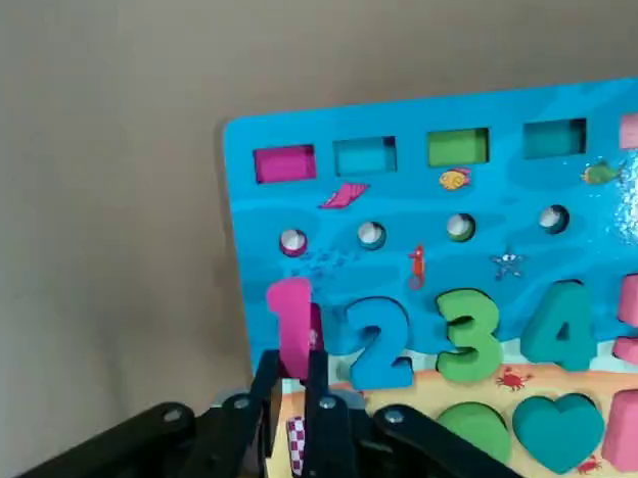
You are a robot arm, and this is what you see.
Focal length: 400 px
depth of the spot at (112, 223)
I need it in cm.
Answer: 17 centimetres
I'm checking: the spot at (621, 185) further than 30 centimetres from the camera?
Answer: no
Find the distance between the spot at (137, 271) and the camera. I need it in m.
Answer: 0.17 metres
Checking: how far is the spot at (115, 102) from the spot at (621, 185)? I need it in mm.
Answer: 205 millimetres
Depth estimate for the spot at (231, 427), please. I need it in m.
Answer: 0.10 metres
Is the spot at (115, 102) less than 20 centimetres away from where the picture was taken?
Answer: yes
